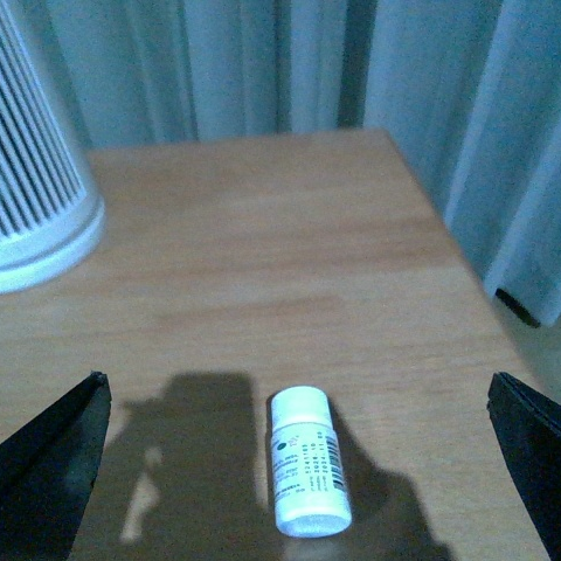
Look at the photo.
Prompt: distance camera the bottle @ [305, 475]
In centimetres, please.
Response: 17.6 cm

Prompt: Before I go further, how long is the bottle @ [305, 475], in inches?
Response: 2.3 in

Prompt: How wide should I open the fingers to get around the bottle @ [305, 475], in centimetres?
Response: 2.8 cm

